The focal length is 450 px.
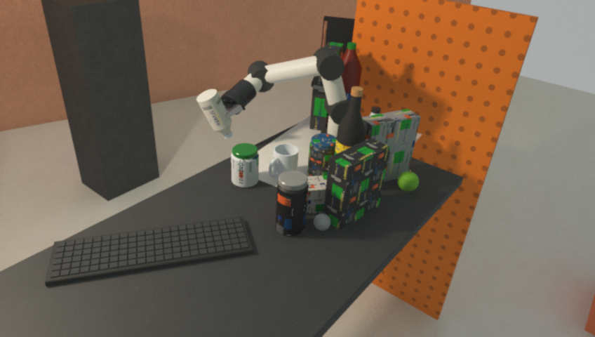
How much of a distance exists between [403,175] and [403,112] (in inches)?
7.11

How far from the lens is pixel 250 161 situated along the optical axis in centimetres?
123.1

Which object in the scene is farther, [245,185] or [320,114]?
[320,114]

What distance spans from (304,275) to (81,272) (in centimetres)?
47.3

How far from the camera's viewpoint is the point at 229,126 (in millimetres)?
1405

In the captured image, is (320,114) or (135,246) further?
(320,114)

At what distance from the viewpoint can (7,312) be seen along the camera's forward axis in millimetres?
866

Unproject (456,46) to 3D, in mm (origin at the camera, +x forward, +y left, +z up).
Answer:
(1530, -541, 414)

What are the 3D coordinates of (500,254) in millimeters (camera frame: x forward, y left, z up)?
(2463, -1113, -471)

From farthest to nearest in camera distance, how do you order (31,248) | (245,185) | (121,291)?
1. (31,248)
2. (245,185)
3. (121,291)

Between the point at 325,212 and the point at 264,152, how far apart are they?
0.39m

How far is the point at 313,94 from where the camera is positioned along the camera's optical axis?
5.095ft

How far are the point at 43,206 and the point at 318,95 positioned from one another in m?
1.90

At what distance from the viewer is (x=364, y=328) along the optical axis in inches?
77.98

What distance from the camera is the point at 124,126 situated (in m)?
2.55

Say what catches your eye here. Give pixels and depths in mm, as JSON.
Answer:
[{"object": "mug", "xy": [283, 161], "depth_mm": 1281}, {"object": "ball", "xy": [322, 222], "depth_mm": 1109}, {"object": "box", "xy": [355, 182], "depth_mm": 1090}, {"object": "jar", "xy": [321, 154], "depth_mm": 1280}]

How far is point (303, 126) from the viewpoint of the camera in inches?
64.58

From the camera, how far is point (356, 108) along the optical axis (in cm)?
117.4
